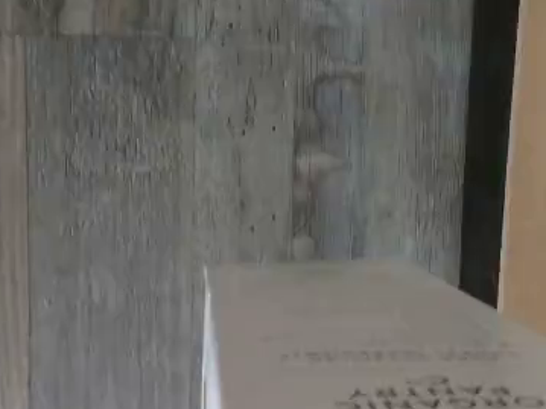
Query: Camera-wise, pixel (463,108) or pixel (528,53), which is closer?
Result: pixel (528,53)
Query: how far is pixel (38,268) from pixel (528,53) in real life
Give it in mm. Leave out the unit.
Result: 271
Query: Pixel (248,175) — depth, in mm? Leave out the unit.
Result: 496
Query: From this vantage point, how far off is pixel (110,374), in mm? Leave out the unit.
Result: 501
